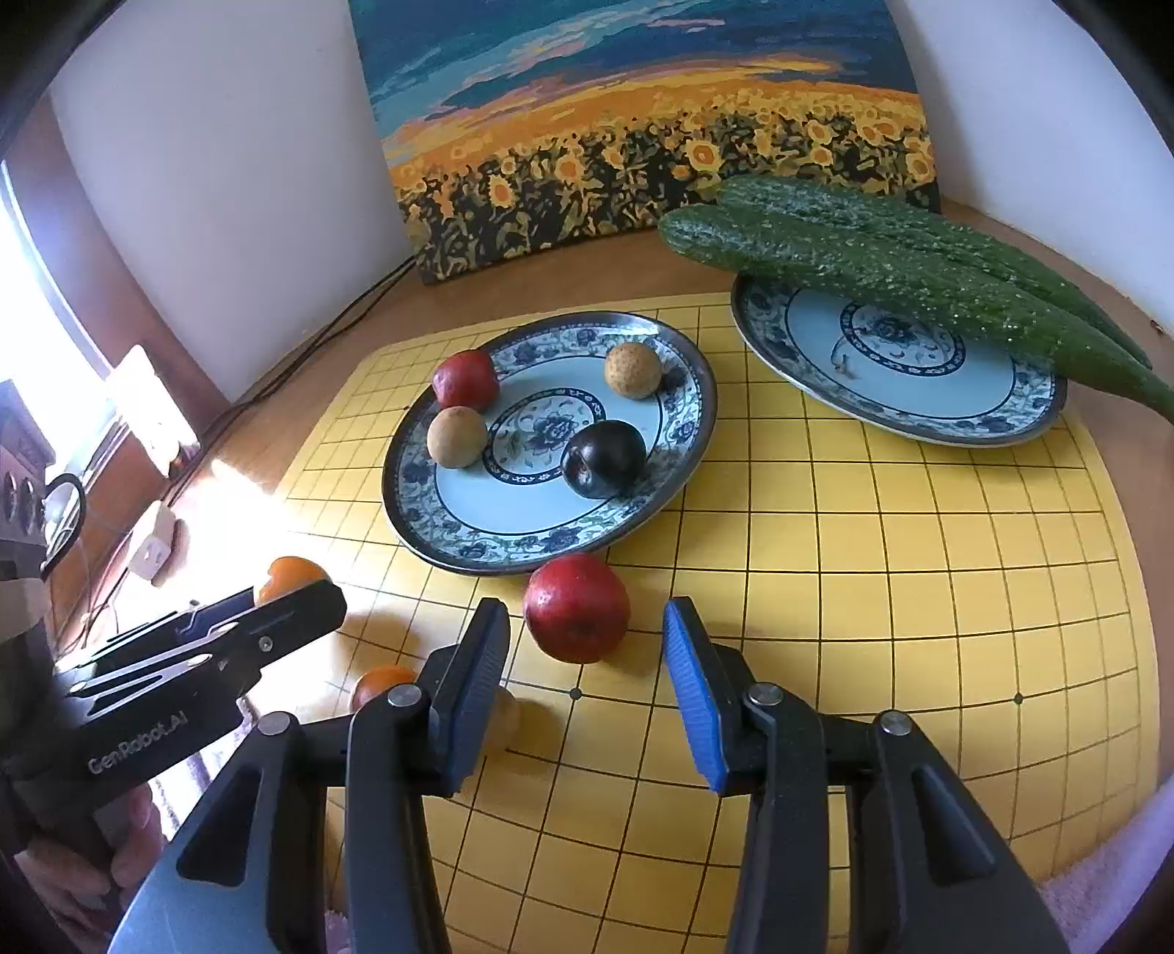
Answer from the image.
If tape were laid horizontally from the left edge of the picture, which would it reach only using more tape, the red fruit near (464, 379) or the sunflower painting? the sunflower painting
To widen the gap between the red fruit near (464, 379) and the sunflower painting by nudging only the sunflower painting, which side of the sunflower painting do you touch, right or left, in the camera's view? left
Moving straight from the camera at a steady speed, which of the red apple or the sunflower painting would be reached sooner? the red apple
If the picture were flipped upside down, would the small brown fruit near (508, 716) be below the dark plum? no
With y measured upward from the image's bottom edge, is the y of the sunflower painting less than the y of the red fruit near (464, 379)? no
